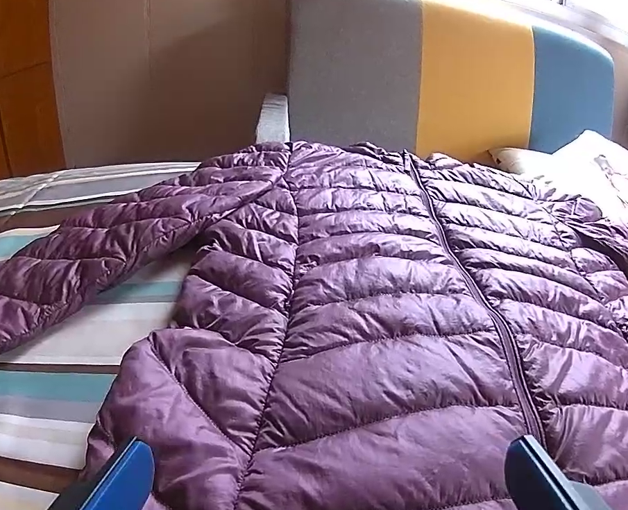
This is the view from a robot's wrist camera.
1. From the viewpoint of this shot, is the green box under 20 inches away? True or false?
I don't see any green box in this image.
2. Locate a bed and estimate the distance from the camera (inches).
(1, 413), 8.2 inches
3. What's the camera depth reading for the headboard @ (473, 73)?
Roughly 44.5 inches from the viewpoint.
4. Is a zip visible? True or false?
true
